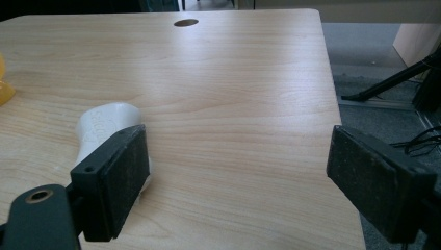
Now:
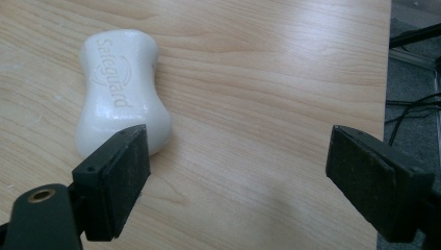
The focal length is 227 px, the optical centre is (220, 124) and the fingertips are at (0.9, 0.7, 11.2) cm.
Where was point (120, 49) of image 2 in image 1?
[108, 115]
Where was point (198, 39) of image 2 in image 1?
[175, 104]
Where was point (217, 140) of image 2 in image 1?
[198, 176]
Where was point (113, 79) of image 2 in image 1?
[102, 136]
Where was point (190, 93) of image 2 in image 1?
[171, 144]
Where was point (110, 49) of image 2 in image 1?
[100, 117]
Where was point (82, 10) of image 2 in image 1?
[82, 102]
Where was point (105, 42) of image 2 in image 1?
[96, 113]
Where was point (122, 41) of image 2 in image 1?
[110, 110]
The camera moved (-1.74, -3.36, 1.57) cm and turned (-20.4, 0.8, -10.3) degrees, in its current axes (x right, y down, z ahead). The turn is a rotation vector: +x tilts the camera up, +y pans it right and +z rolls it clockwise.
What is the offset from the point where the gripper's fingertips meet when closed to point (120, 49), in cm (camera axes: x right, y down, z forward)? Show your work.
Same point in image 1: (108, 115)
Lens distortion: small
Corrected for the turn = (108, 115) rotated by (20.4, -0.8, 10.3) degrees = (104, 6)
Parallax in y = 6 - 49 = -43 px
Pixels from centre = 6 - 124 = -118 px
Depth = (focal length × move down - pixels from centre × move ahead) / parallax = (227 × (-3.36) - (-118) × 1.57) / (-43) = (-762.72 - (-185.26)) / (-43) = -577.46 / (-43) = 13.4 cm
Right of the camera = (x - centre x) × depth / focal length = (120 - 220) × 13.4 / 227 = -5.9 cm
Down from the camera = (y - centre y) × depth / focal length = (49 - 124) × 13.4 / 227 = -4.4 cm
Offset = (right, down, depth) - fingertips = (-5.9, -4.4, 13.4) - (0.9, 0.7, 11.2) = (-6.8, -5.1, 2.2) cm
Between the fingers? no
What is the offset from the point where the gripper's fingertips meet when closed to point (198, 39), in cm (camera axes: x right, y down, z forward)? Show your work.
Same point in image 1: (175, 104)
Lens distortion: small
Corrected for the turn = (175, 104) rotated by (20.4, -0.8, 10.3) degrees = (179, 7)
Parallax in y = 7 - 39 = -32 px
Pixels from centre = 7 - 124 = -117 px
Depth = (focal length × move down - pixels from centre × move ahead) / parallax = (227 × (-3.36) - (-117) × 1.57) / (-32) = (-762.72 - (-183.69)) / (-32) = -579.03 / (-32) = 18.1 cm
Right of the camera = (x - centre x) × depth / focal length = (198 - 220) × 18.1 / 227 = -1.8 cm
Down from the camera = (y - centre y) × depth / focal length = (39 - 124) × 18.1 / 227 = -6.8 cm
Offset = (right, down, depth) - fingertips = (-1.8, -6.8, 18.1) - (0.9, 0.7, 11.2) = (-2.7, -7.5, 6.9) cm
Between the fingers? no
